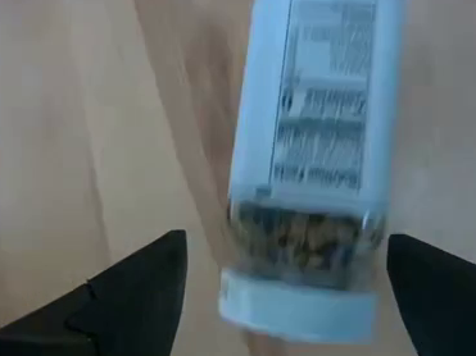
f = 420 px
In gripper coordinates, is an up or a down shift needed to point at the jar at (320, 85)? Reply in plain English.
Move the gripper up.

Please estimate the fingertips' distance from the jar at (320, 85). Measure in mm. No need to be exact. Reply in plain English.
It's 44 millimeters.

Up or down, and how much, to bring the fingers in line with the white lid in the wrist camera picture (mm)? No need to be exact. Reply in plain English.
Offset is 11 millimeters down.

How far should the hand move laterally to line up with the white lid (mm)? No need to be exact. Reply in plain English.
About 4 millimeters right, I think.

